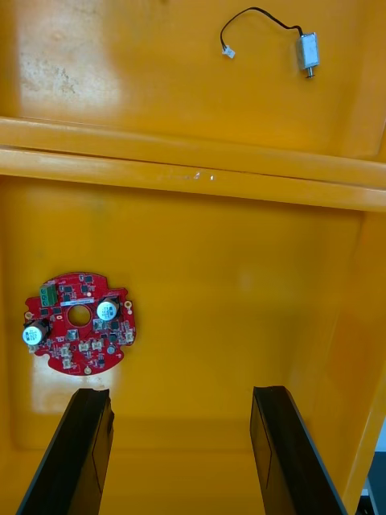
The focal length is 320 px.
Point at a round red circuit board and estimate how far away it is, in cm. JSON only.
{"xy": [79, 323], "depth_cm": 27.0}
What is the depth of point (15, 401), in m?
0.29
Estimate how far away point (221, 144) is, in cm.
18.7
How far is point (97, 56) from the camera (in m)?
0.22
